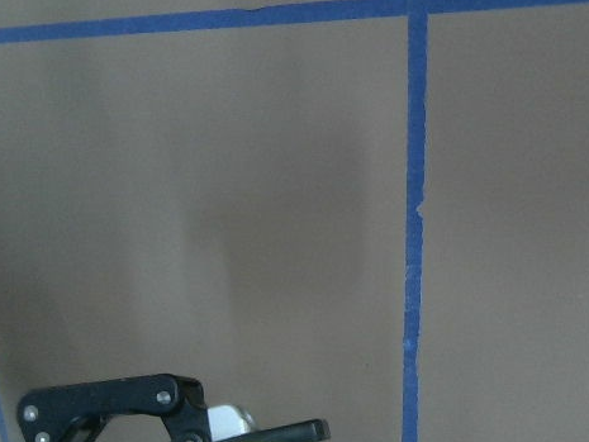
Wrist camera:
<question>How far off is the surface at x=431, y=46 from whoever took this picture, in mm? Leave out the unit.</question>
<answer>288</answer>
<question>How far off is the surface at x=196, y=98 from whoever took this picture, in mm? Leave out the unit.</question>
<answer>361</answer>
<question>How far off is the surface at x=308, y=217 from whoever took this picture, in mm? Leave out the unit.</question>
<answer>344</answer>
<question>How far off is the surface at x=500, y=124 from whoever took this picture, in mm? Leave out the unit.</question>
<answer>281</answer>
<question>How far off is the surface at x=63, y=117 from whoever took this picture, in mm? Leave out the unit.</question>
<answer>417</answer>
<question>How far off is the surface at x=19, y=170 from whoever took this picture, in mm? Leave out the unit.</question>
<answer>452</answer>
